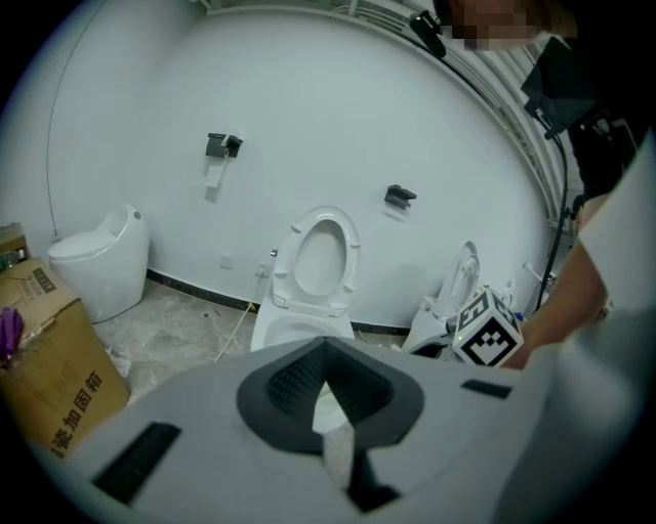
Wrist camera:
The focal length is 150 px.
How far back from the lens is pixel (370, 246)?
approx. 1.028 m
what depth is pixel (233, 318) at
approx. 0.918 m
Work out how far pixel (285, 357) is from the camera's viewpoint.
approx. 0.076 m
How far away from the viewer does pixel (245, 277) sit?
approx. 0.975 m
